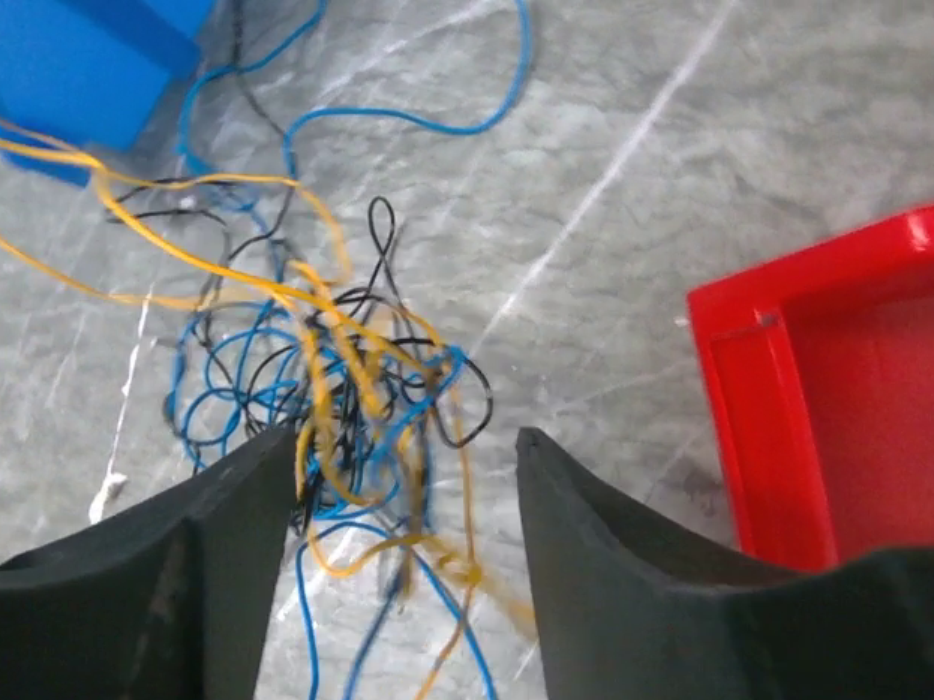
Robot, how far are your fingertips from the small red plastic bin near x=871, y=338?
Around 14.6 centimetres to the small red plastic bin near x=871, y=338.
Robot, how far are your fingertips from the blue bin near x=63, y=66?
Around 19.2 centimetres to the blue bin near x=63, y=66.
